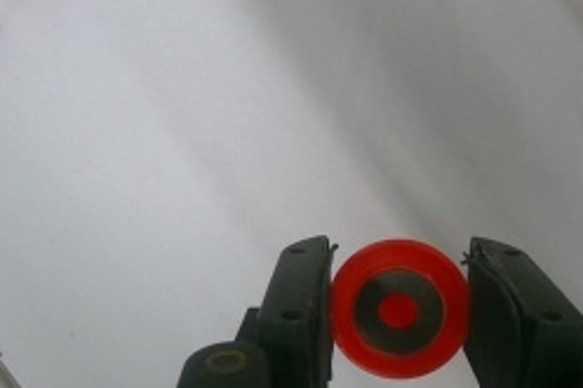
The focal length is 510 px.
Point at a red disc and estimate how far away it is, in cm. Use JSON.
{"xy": [386, 257], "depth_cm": 8.6}
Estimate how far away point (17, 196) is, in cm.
20.6
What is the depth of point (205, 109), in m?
0.204
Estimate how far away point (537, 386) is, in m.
0.077
